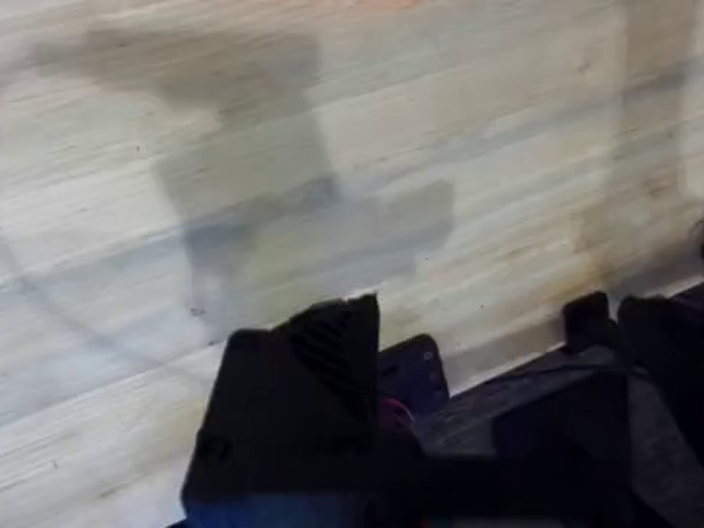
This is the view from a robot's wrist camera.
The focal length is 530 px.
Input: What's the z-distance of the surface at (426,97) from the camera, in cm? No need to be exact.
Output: Around 39 centimeters
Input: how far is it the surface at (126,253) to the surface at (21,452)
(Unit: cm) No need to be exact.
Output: Around 16 centimeters
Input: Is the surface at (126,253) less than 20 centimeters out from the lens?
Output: No
